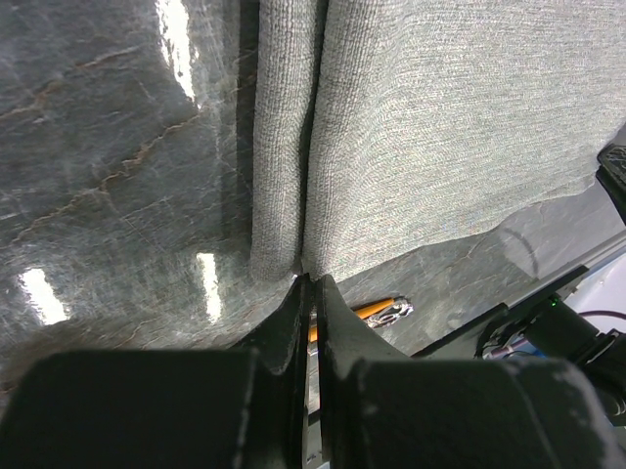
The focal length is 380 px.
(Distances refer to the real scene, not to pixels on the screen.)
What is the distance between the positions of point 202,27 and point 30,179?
50mm

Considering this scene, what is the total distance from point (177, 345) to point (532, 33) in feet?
0.58

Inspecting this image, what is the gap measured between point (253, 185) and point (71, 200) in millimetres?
48

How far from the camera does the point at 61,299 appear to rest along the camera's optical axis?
0.11m

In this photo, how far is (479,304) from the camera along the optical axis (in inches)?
13.40

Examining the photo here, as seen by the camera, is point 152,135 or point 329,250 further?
point 329,250

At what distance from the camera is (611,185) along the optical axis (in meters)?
0.26

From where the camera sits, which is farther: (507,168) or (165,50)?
(507,168)

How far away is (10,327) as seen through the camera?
0.10 m

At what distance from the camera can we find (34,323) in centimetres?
10.6

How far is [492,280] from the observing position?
0.32m

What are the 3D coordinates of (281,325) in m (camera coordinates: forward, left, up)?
(0.094, 0.009, -0.022)

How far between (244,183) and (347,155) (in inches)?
1.28

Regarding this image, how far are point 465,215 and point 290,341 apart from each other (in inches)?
5.77

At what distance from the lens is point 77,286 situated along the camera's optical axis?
0.11m

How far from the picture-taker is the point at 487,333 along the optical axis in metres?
0.41

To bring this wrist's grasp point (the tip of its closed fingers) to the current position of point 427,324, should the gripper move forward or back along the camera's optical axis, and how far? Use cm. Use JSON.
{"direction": "forward", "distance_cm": 14.7}

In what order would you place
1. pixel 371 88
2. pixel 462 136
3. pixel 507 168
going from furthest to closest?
pixel 507 168 → pixel 462 136 → pixel 371 88

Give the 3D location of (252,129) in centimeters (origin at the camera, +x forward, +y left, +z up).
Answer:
(10.6, 1.8, 3.0)

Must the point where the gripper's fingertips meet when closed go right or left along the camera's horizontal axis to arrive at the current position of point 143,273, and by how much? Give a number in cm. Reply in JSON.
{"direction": "left", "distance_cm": 5.2}

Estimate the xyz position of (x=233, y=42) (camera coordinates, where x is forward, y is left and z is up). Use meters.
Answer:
(0.088, 0.020, 0.045)

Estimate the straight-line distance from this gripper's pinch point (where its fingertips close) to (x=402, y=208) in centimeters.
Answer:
5.1

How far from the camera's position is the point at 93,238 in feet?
0.33

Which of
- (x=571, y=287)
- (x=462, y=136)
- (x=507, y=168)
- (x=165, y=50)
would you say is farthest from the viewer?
(x=571, y=287)

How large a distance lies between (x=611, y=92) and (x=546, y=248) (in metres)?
0.17

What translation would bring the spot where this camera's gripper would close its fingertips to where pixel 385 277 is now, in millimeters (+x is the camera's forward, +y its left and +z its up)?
(56, -38, -3)
